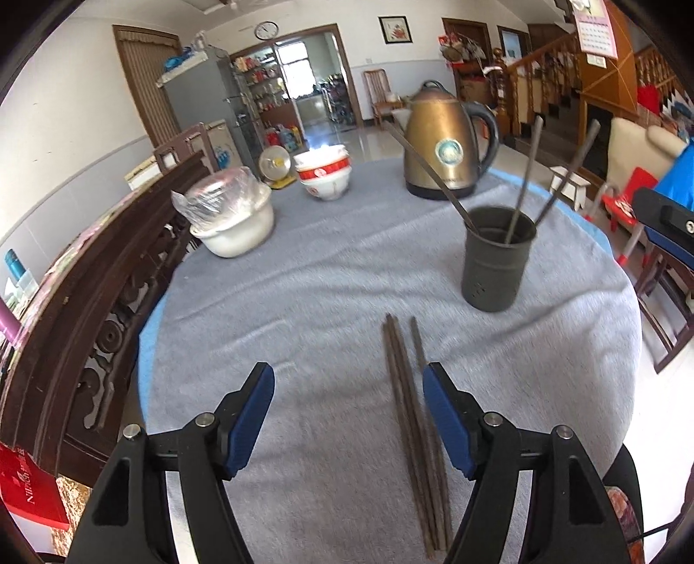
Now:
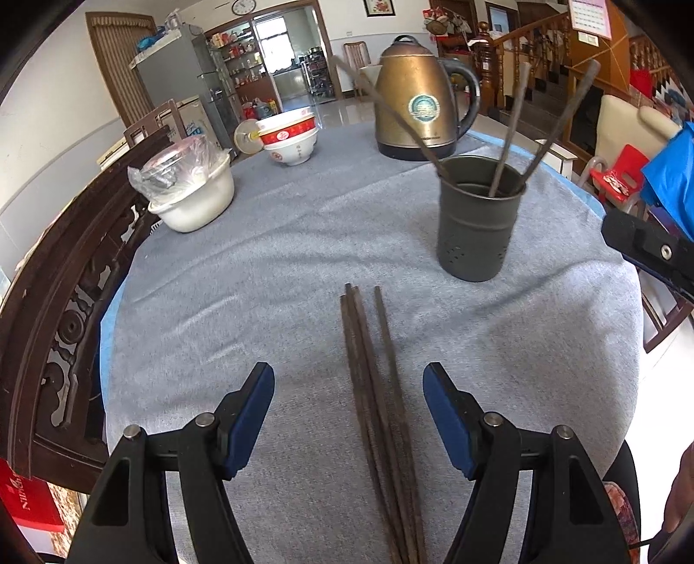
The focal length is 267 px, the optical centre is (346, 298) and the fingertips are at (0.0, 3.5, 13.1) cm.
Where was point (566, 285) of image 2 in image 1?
[570, 313]
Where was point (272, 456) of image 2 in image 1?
[322, 457]
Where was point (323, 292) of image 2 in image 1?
[365, 320]
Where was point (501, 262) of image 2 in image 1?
[515, 295]
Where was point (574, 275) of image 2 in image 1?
[578, 304]
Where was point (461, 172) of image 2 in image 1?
[483, 220]
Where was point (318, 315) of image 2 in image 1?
[362, 340]
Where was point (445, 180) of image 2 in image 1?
[470, 229]
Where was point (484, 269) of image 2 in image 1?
[501, 302]
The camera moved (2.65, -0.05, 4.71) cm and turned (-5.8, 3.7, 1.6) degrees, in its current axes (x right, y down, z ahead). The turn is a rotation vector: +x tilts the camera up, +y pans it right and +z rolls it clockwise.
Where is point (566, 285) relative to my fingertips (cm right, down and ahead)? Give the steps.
Same point in image 1: (570, 313)
Lens distortion: too large to triangulate
Estimated depth ≈ 20.5 cm
Right of the camera ≈ 22.7 cm
Down from the camera ≈ -1.3 cm
From the fingertips = (right, down, depth) − fingertips = (22.7, -1.3, 20.5) − (0.0, 3.5, 13.1) = (22.7, -4.8, 7.4) cm
Between the fingers? no
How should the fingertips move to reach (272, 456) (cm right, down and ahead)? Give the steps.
Same point in image 1: (322, 457)
Lens distortion: too large to triangulate
Estimated depth ≈ 17.9 cm
Right of the camera ≈ -5.9 cm
Down from the camera ≈ 12.6 cm
From the fingertips = (right, down, depth) − fingertips = (-5.9, 12.6, 17.9) − (0.0, 3.5, 13.1) = (-5.9, 9.1, 4.8) cm
Between the fingers? no
